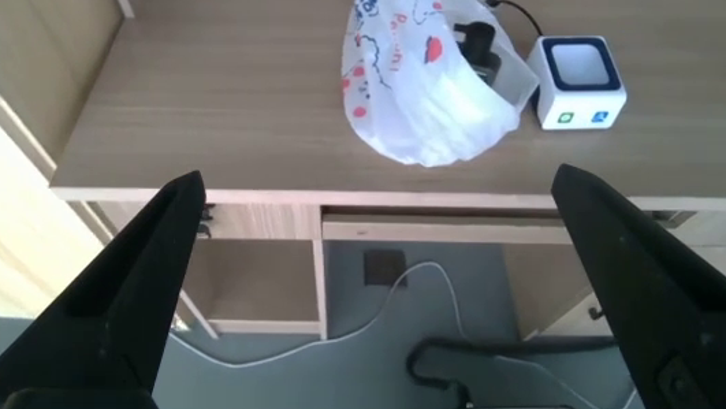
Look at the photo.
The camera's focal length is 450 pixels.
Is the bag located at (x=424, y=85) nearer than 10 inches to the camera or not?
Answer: no
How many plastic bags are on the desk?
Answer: Just one
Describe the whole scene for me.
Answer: The photo looks down on a wooden desk with a patterned plastic bag and a small boxy device near its far side. Below the desktop there is an open compartment on the left, and cables lie on the grey floor. Two dark gripper fingers reach in from the lower corners.
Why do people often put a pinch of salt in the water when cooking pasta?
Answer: The salt seasons the pasta as it cooks, so it tastes less bland.
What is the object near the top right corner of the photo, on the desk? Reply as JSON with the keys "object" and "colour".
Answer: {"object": "small box-shaped device with a dark-rimmed square on top", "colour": "white"}
